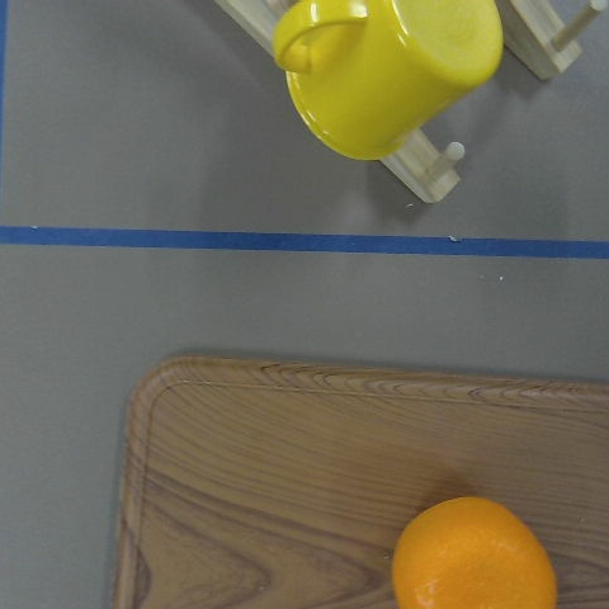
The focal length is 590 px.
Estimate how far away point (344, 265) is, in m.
0.339
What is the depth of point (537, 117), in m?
0.345
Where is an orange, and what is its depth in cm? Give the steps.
Location: (473, 556)
Endpoints: (393, 552), (546, 552)
Apparent size = 546 - 393 = 153 px
Real size ≈ 7.3 cm
Depth = focal length * real size / apparent size = 590 * 7.3 / 153 = 28.2 cm
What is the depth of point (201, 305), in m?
0.336
